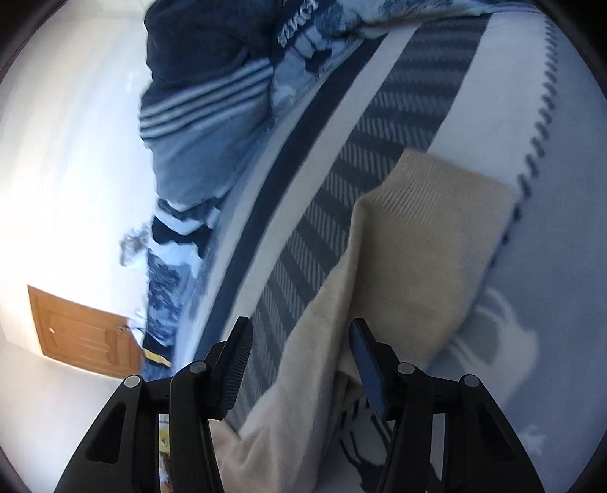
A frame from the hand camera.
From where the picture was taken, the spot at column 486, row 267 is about 3 inches away.
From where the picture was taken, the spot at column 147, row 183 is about 53 inches away.
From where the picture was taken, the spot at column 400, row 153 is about 5 inches away.
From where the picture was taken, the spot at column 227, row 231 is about 17 inches away.
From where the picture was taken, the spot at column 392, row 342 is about 4 inches away.
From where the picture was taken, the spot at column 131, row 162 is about 48 inches away.
